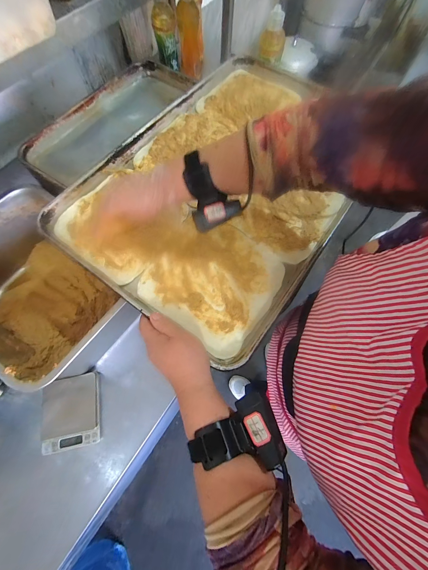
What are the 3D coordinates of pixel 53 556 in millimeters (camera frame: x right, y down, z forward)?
(-287, 485, 425)

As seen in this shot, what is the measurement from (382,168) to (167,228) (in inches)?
11.55

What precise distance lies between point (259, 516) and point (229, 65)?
0.787 m

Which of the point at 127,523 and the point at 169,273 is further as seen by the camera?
the point at 127,523

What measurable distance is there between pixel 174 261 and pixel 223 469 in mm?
271

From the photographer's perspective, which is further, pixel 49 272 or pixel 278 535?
pixel 49 272

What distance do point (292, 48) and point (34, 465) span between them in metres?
1.957

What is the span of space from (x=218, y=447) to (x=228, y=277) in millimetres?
220

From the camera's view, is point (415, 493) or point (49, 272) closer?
point (415, 493)

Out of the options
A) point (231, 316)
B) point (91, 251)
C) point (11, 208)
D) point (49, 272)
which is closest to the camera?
point (231, 316)

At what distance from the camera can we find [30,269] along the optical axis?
547mm

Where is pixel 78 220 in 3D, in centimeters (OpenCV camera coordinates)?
(-23.1, -11.0, 40.7)

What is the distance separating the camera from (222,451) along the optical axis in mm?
235

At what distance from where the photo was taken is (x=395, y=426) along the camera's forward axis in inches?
6.64

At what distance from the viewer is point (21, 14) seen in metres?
0.352

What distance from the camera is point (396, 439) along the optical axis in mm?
164

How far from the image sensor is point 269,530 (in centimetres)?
20.7

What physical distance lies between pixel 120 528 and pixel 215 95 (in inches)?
61.20

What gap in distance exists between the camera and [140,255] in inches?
14.89

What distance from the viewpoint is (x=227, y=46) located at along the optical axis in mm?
885

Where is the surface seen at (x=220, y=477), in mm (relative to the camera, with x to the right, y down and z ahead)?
(6, 184, 227)

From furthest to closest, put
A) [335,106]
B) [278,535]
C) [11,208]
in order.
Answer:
[11,208], [335,106], [278,535]

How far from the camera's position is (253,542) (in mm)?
199
